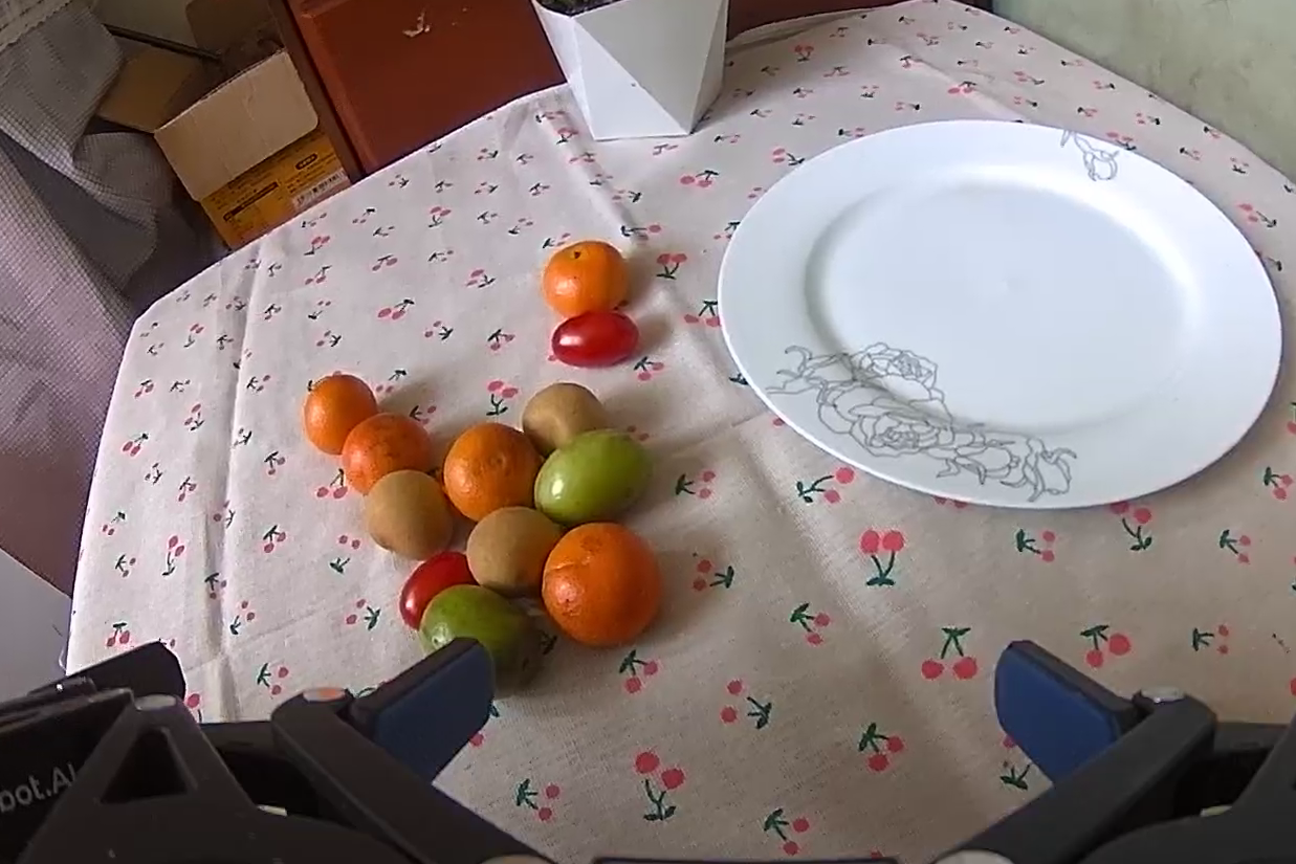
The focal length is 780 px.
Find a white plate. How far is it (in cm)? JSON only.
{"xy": [990, 314], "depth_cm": 26.1}
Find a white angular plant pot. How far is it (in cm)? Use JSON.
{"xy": [640, 59], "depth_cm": 33.9}
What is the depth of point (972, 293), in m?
0.269
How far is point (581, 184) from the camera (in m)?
0.359
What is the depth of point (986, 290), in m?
0.269
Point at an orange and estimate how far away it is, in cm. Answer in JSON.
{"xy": [599, 593], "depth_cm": 19.7}
